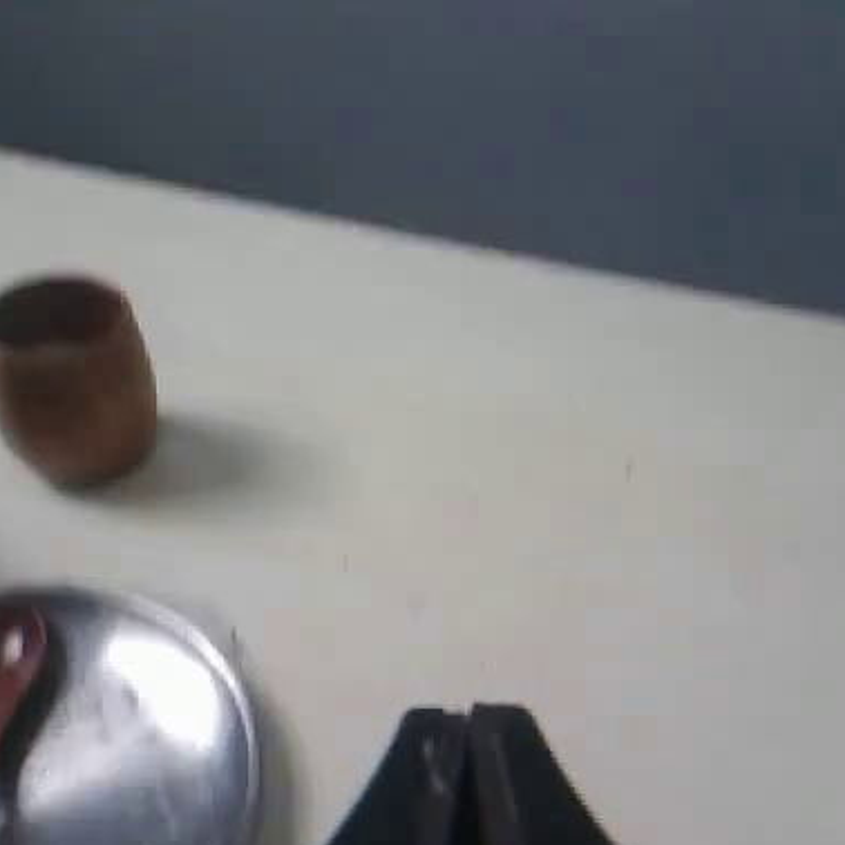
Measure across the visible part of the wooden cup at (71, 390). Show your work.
Physical size: about 9.7 cm
Edges: (54, 277), (85, 483)
Size in pixels = sqrt((85 - 54)^2 + (483 - 277)^2) = 208 px
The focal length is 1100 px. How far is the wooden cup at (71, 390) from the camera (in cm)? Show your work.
Distance from the camera = focal length * physical size / size in pixels = 1100 * 9.7 / 208 = 51.3 cm
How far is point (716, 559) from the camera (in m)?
0.514
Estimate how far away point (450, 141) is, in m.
0.887
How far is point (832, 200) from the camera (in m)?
0.815
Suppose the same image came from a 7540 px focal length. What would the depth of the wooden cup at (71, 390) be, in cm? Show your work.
Distance from the camera = focal length * physical size / size in pixels = 7540 * 9.7 / 208 = 351.6 cm
